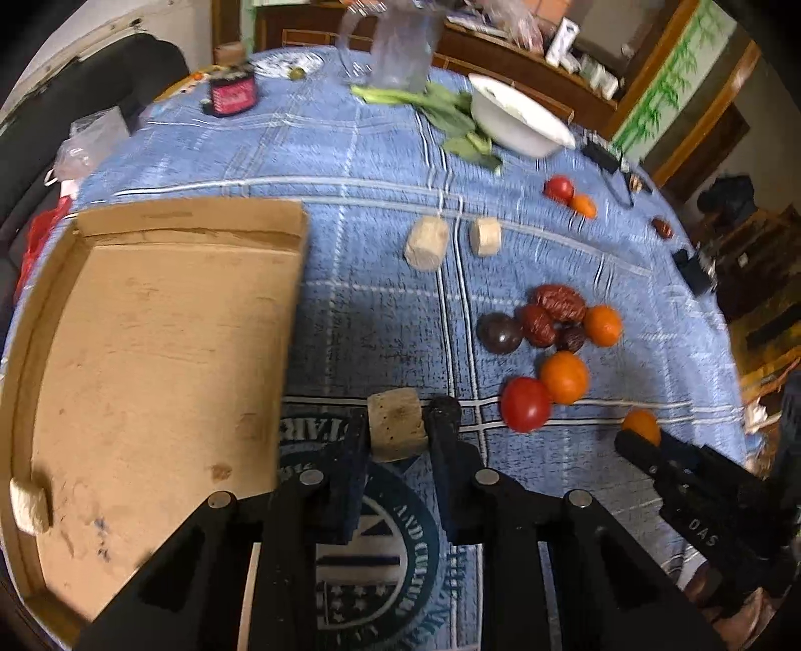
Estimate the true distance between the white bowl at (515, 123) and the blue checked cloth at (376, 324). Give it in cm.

~26.6 cm.

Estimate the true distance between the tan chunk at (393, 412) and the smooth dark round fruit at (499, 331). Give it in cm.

~9.7 cm.

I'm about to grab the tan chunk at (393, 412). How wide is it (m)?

~0.018 m.

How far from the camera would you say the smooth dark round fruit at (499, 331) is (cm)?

~17.5 cm.

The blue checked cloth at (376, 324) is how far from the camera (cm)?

~17.7 cm.

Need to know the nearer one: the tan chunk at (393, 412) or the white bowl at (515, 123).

The tan chunk.

